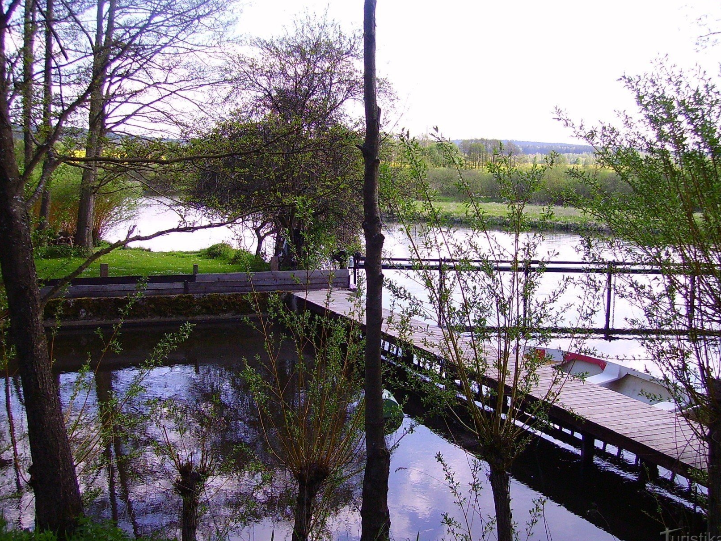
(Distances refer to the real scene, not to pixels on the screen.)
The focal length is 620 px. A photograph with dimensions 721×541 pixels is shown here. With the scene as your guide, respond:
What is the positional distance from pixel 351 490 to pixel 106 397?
4195 millimetres

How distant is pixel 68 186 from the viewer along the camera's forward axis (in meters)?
18.5

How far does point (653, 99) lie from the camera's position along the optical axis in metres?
3.57

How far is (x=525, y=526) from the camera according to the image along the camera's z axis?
520 cm

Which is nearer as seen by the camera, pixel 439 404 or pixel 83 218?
pixel 439 404

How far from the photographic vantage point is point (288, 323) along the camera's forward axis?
4.72m

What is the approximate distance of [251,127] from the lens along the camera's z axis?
5.50 meters

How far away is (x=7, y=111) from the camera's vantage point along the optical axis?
3.82 metres

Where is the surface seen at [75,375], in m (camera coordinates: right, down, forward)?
(-4.37, 1.61, 9.67)

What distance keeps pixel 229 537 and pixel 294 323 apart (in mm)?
1887

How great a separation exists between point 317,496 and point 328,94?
1053cm

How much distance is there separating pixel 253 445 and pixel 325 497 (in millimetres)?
2866

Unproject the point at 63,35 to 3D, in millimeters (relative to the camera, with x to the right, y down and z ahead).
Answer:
(-2104, -1664, 4510)

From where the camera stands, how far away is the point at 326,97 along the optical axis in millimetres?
13717

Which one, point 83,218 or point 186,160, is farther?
point 83,218

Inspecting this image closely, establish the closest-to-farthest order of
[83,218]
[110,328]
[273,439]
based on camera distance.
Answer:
[273,439] < [110,328] < [83,218]

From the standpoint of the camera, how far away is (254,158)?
6.02 m

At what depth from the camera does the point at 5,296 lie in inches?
219

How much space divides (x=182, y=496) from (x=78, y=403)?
4336 millimetres

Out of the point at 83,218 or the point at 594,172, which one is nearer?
the point at 594,172

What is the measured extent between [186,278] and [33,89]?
8.73 meters

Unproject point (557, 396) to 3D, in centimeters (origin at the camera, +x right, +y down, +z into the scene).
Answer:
(136, 87, 420)

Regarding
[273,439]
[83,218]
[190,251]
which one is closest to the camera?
[273,439]
